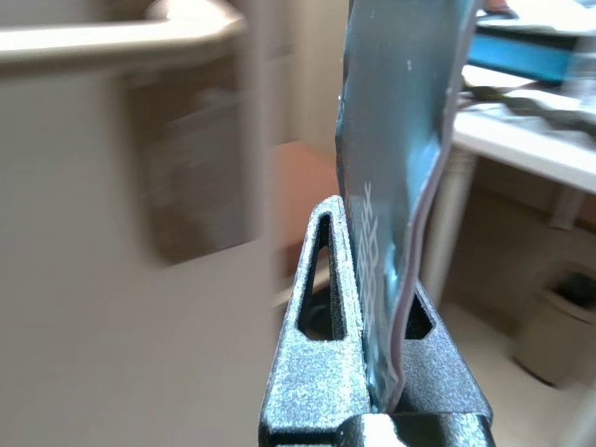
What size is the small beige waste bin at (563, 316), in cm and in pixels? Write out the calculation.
Actual size ≈ 34.3 cm
Endpoints: (535, 376), (587, 268)
Size in pixels = √((587 − 535)² + (376 − 268)²) = 120 px
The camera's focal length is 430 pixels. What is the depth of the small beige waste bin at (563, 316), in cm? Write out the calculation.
Distance from the camera = focal length × actual size / size in pixels = 430 × 34.3 / 120 = 122.9 cm
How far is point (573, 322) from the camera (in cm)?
109.5
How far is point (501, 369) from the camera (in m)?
1.270
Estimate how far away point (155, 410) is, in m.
0.360
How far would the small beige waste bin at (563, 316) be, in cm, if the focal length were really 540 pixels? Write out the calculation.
Distance from the camera = focal length × actual size / size in pixels = 540 × 34.3 / 120 = 154.3 cm
